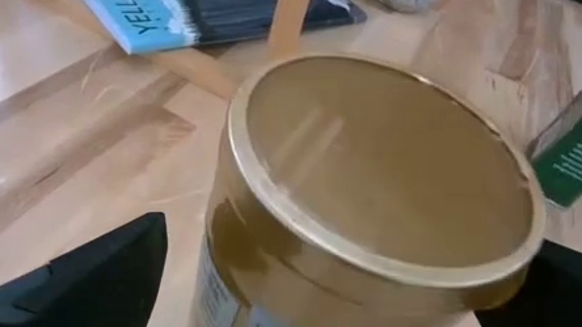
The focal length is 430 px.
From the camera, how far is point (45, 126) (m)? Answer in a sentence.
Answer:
Point (45, 126) is at a depth of 0.211 m.
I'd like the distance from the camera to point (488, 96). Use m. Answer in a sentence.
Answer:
Looking through the camera, point (488, 96) is about 0.353 m away.
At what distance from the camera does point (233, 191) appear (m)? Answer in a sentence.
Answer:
The image puts point (233, 191) at a depth of 0.077 m.
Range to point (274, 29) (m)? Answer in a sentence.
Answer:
Point (274, 29) has a depth from the camera of 0.219 m.
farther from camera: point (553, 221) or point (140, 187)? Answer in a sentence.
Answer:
For point (553, 221) versus point (140, 187), the deeper object is point (553, 221).
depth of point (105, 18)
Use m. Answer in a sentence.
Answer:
The distance from the camera to point (105, 18) comes out to 0.260 m.
